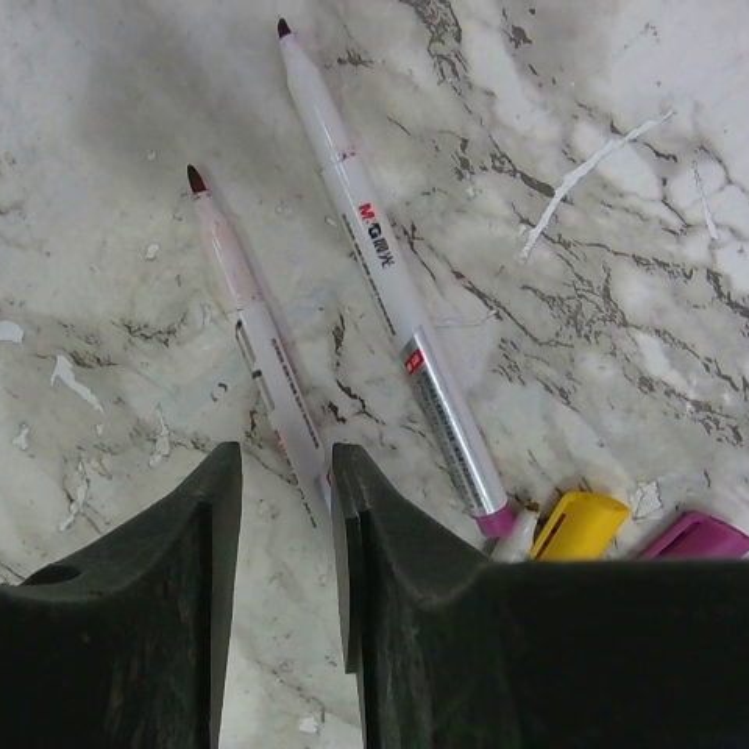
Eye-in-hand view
Operator: If the purple cap near <698, 534> were turned to face away from the yellow cap near <584, 521>, which way would it face in the image, left or right?
A. right
B. left
Robot: A.
Operator: Rotating the image by a full turn, which half holds the purple cap near <698, 534>, left or right?
A. left
B. right
Robot: B.
